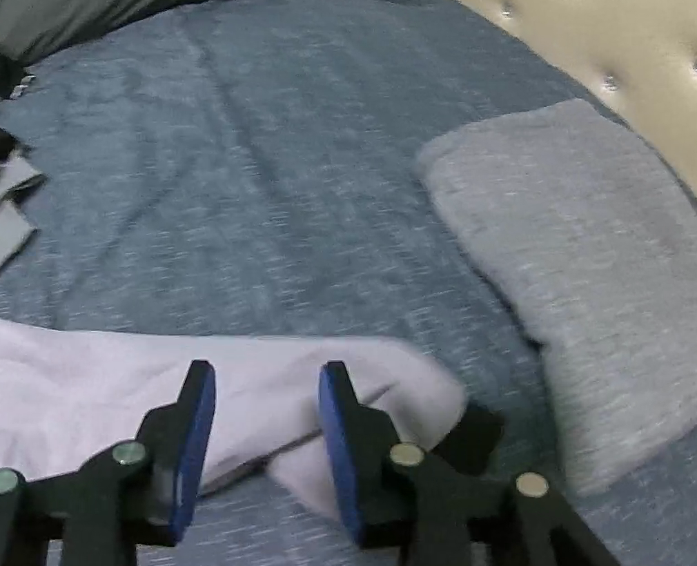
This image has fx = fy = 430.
The depth at the black cuff at x=475, y=435 is 21.8 cm.
The segment joining the sleeve at x=103, y=399 and the black cuff at x=475, y=435 has a length of 23.2 cm.
From the point at x=71, y=192 to the grey folded cloth at x=586, y=261 it is 47.9 cm.
Between the grey folded cloth at x=586, y=261 and the point at x=547, y=188, the one more in the foreground is the grey folded cloth at x=586, y=261.
